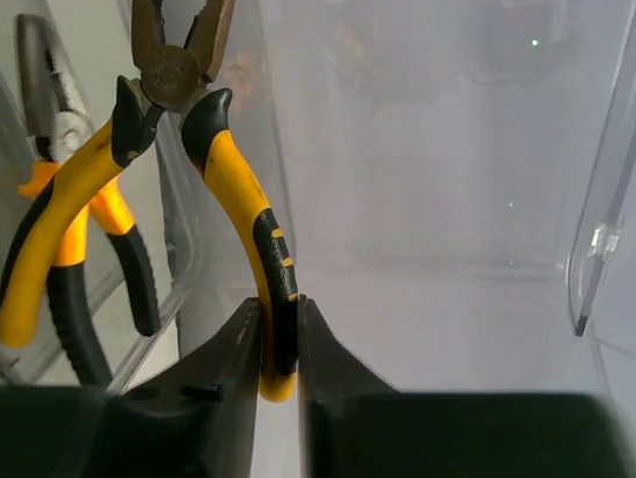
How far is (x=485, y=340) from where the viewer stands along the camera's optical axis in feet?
1.285

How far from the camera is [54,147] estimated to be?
0.502 feet

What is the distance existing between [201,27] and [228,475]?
11.5 centimetres

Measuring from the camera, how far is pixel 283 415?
47.9cm

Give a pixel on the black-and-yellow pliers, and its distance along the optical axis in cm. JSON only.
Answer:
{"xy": [230, 174], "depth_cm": 13.3}

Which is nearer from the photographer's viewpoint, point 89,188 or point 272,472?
point 89,188

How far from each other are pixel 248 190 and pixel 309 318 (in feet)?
0.138

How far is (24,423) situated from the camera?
0.031 metres

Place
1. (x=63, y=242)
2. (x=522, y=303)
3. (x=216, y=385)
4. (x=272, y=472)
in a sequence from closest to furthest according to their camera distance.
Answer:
1. (x=216, y=385)
2. (x=63, y=242)
3. (x=522, y=303)
4. (x=272, y=472)

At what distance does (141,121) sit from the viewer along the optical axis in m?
0.132

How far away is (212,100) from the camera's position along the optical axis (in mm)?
131

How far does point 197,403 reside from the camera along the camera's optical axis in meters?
0.066

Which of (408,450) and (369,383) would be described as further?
(369,383)

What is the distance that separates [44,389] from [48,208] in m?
0.130

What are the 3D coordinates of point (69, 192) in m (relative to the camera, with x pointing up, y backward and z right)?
(0.015, -0.143, -0.079)

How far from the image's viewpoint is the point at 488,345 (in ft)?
1.287

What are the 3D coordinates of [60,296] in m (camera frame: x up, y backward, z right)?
(-0.020, -0.158, -0.091)
